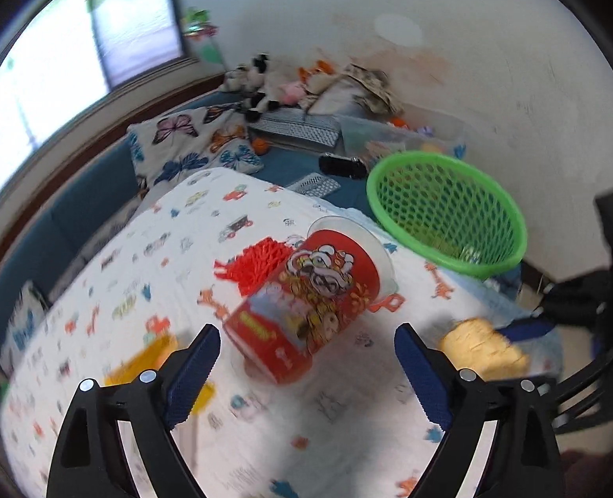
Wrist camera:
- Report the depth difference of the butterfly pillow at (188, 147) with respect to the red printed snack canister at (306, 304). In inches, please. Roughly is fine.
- About 30 in
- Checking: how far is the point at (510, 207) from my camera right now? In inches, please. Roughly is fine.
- About 11 in
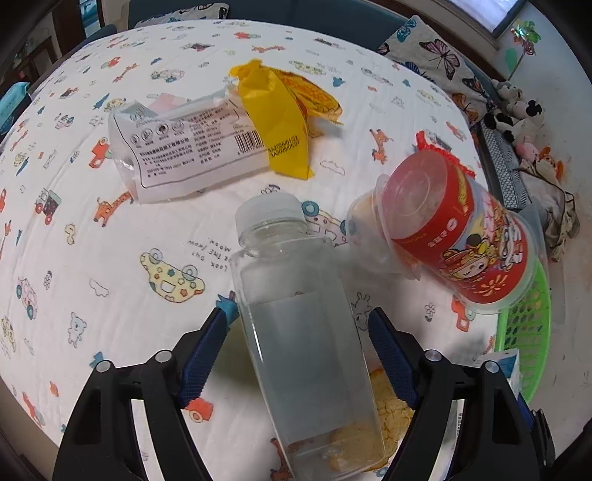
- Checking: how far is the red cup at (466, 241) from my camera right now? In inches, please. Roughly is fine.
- About 4 in
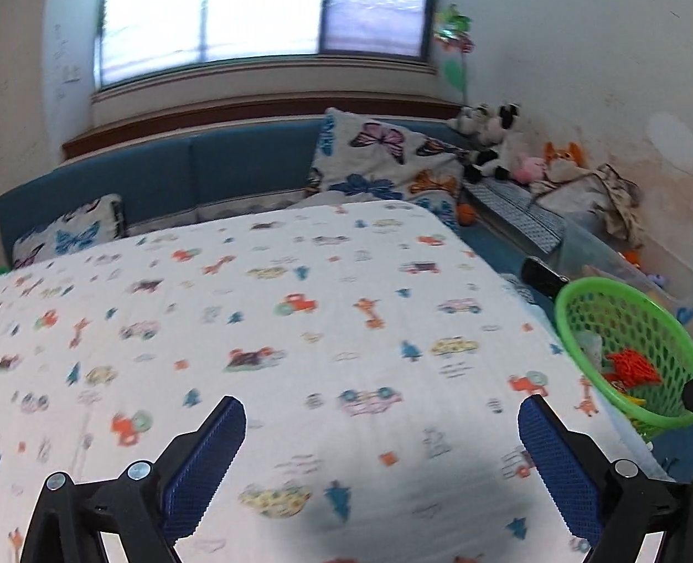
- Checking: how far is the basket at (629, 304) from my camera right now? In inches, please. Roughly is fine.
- About 16 in
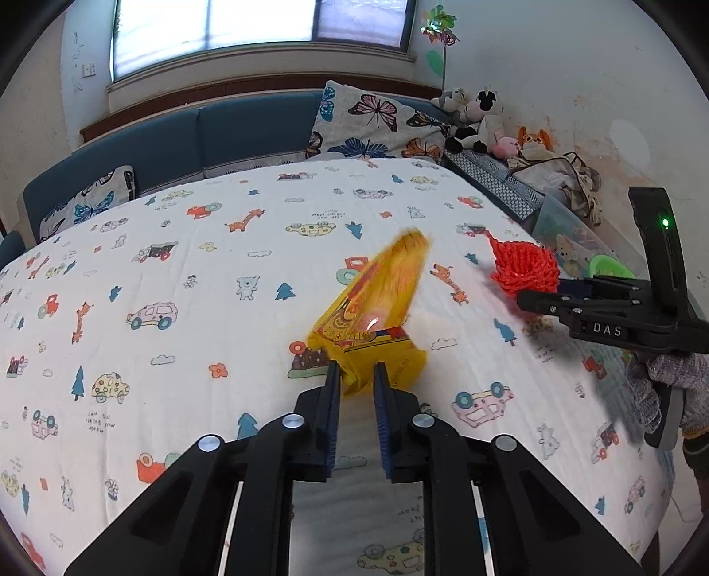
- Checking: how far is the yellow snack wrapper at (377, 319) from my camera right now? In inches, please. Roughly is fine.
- About 6 in
